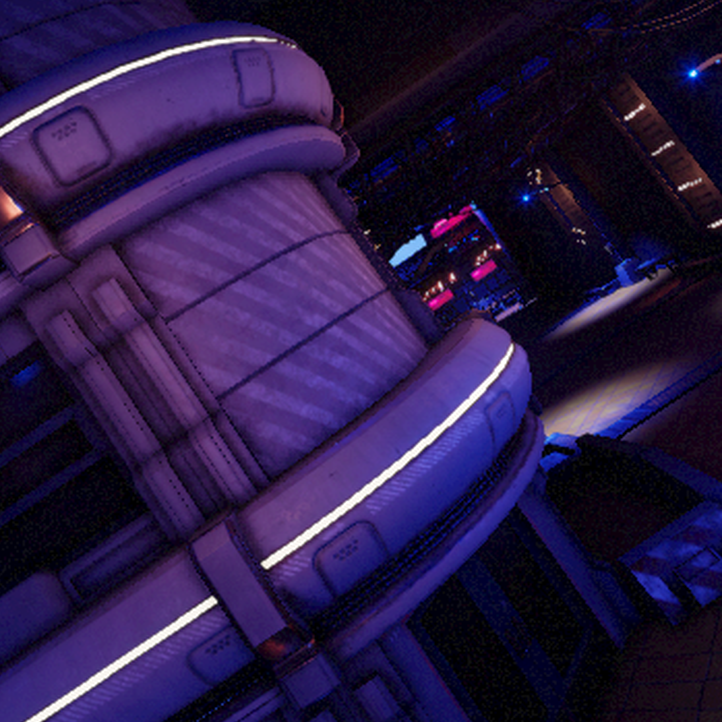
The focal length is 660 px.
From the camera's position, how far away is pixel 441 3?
1520 centimetres

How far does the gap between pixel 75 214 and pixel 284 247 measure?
2413mm

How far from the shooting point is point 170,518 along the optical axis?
6450 millimetres

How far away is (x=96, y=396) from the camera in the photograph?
21.5 feet

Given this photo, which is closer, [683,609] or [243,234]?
[243,234]

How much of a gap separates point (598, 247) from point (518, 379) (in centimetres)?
2953

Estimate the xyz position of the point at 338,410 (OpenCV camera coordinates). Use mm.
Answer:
(-301, 538, 7329)

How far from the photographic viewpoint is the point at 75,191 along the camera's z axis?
20.1 feet

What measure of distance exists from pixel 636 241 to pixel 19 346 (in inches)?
1247

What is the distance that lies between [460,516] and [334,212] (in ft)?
15.4

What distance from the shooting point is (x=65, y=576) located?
6650 mm

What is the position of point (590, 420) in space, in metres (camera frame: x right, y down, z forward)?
(5.84, 1.55, 18.85)

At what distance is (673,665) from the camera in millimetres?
8923

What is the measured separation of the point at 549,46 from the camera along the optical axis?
775 inches

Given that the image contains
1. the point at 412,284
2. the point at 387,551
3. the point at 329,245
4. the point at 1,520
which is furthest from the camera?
the point at 412,284

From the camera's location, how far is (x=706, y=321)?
21.0m

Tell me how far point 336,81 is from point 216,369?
33.9 ft

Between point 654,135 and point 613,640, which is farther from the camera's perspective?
point 654,135

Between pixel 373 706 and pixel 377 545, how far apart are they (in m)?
1.70

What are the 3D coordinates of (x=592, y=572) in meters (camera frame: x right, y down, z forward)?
(3.07, 2.89, 9.94)

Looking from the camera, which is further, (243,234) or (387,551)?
(243,234)

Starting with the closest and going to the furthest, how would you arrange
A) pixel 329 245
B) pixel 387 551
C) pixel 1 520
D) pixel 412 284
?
pixel 387 551 < pixel 1 520 < pixel 329 245 < pixel 412 284

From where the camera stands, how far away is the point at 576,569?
9739 mm
